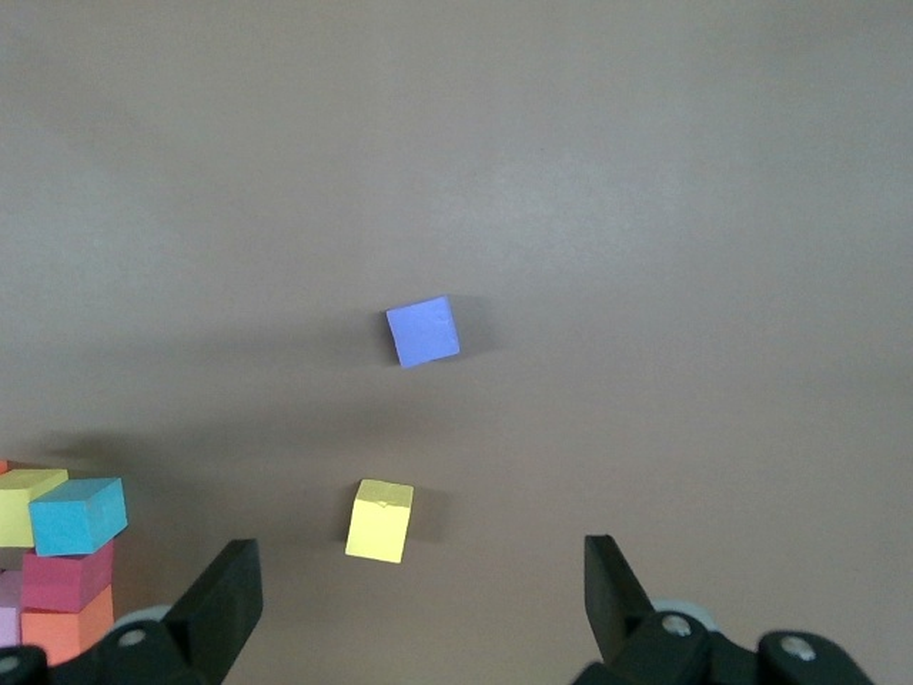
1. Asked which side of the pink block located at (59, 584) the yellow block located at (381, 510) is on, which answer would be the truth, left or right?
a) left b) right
b
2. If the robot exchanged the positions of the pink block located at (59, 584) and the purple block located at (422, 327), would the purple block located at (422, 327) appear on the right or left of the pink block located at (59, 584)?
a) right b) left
b
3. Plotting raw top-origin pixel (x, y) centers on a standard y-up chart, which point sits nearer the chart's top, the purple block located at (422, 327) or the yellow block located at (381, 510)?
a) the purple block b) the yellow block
b
